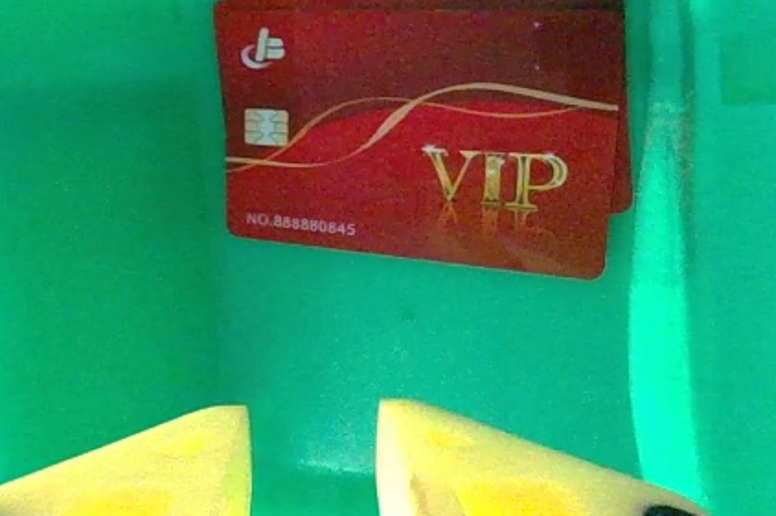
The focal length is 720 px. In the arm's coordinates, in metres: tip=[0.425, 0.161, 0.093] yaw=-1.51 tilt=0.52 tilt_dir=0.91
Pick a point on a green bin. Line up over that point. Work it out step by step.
Green bin: at (39, 175)
Going straight down, the gripper lands at: (442, 288)
Error right in the picture ~ -0.057 m
Error up in the picture ~ 0.032 m
Picture right, in the arm's axes = (cos(yaw), sin(yaw)) = (cos(-1.51), sin(-1.51)) = (0.061, -0.998)
Picture up, in the arm's axes = (-sin(yaw), cos(yaw)) = (0.998, 0.061)
Move = error right * picture right + error up * picture up = -0.057 * (0.061, -0.998) + 0.032 * (0.998, 0.061) = (0.028, 0.059) m
New position = tip + move = (0.425, 0.161) + (0.028, 0.059) = (0.453, 0.220) m
Distance to move = sqrt(0.028**2 + 0.059**2) = 0.065 m
Lined up already (within 0.02 m)? 0.065 >= 0.02, so no
